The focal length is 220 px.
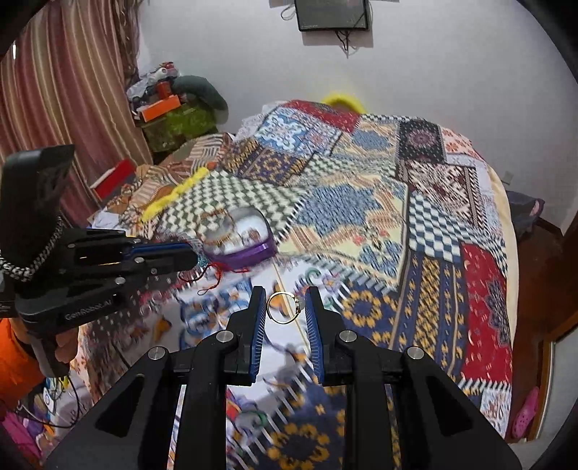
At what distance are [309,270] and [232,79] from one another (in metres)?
1.633

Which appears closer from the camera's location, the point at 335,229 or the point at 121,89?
the point at 335,229

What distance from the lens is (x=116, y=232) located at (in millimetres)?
165

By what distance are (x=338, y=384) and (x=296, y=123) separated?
0.629 metres

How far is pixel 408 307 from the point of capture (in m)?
0.202

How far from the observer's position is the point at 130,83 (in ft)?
4.204

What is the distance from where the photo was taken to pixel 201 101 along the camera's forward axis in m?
1.374

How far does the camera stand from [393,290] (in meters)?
0.219

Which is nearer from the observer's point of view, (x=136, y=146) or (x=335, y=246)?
(x=335, y=246)

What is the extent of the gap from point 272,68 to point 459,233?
4.700ft

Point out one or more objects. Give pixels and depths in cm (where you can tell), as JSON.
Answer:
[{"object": "dark screen", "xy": [331, 14]}, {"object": "patchwork bedspread", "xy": [396, 223], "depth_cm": 28.7}, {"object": "gold ring", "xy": [284, 307]}, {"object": "striped curtain", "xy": [61, 90]}]

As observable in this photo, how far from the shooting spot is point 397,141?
1.843ft

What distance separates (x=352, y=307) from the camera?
205 millimetres

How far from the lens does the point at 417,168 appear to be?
1.524 feet

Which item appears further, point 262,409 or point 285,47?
point 285,47

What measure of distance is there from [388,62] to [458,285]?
1249 mm

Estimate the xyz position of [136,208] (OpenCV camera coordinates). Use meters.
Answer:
(-0.565, -0.119, 0.737)

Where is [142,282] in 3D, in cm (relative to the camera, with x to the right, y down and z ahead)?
(-8.7, 2.8, 11.9)
